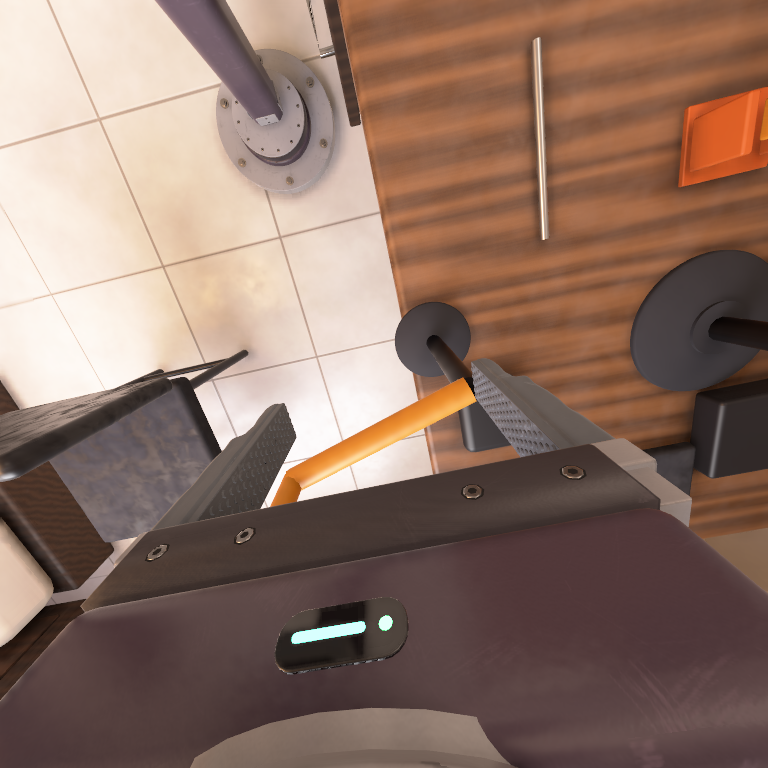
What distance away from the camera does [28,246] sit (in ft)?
3.665

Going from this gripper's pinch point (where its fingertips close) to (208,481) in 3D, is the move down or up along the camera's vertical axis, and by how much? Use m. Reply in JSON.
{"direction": "down", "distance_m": 0.026}

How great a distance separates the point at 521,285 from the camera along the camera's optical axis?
1.547 ft

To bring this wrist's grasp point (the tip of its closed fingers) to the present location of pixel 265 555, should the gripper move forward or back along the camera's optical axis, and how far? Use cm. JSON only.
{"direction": "back", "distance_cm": 12.3}

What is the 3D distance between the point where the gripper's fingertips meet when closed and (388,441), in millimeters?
118

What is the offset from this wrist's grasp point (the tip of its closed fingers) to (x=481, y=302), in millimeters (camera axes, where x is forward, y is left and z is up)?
(294, -152, 135)

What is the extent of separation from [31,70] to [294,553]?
5.579 feet

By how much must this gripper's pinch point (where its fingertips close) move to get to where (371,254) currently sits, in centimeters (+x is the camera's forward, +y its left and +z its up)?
(95.3, 4.3, 48.2)

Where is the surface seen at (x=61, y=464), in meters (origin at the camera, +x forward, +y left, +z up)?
(0.850, 0.877, -0.219)

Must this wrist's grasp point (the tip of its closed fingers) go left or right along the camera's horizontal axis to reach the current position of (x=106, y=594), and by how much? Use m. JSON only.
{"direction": "left", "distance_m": 0.053}

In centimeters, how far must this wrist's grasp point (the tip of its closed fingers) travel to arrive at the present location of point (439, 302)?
32.9

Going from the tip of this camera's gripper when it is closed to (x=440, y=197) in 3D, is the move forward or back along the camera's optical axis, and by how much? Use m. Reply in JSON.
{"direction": "forward", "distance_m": 0.246}

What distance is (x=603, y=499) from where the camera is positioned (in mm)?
56

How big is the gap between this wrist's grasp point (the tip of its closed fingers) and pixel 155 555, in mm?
129

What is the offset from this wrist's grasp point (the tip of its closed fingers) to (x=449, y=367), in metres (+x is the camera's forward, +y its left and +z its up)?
(0.147, -0.072, 0.027)

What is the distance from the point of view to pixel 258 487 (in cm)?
13.6

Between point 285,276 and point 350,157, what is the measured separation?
1.483 feet

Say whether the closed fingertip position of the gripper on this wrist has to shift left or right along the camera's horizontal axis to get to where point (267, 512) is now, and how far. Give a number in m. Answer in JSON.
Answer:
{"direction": "left", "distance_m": 0.026}

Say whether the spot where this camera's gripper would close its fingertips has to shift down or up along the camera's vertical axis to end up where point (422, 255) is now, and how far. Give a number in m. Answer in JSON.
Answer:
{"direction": "up", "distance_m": 0.197}

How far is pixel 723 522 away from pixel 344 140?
1.404m
